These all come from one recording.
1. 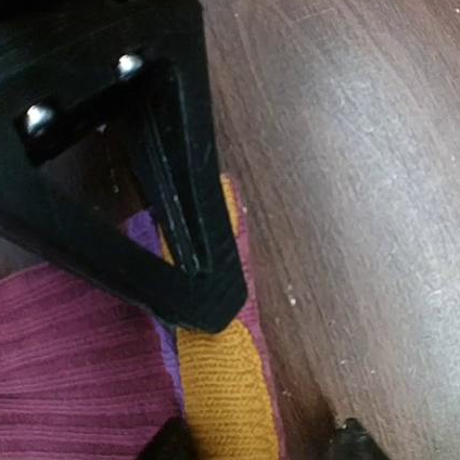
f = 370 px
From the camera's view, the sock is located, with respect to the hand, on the left.
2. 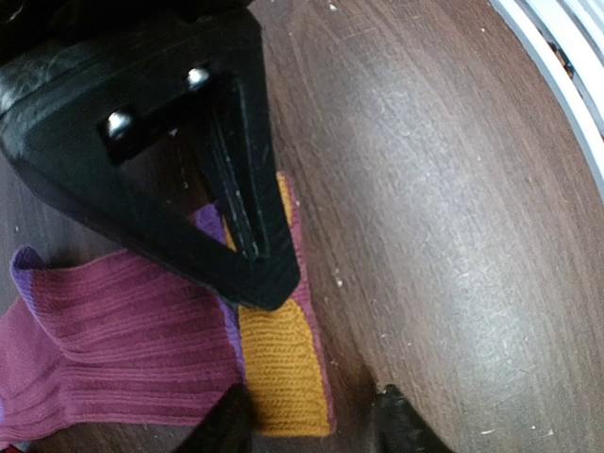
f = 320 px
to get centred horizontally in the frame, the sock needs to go right.
